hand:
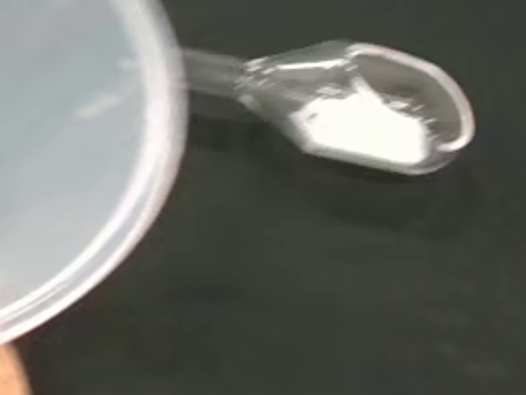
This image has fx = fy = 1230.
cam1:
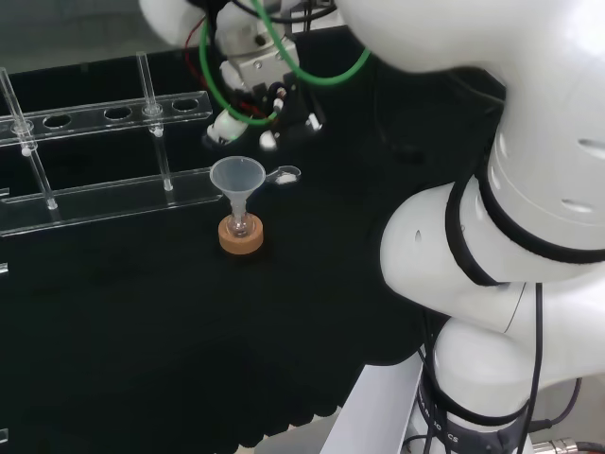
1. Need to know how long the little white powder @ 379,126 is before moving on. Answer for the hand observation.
41 millimeters
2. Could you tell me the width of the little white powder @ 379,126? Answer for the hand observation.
19 millimeters
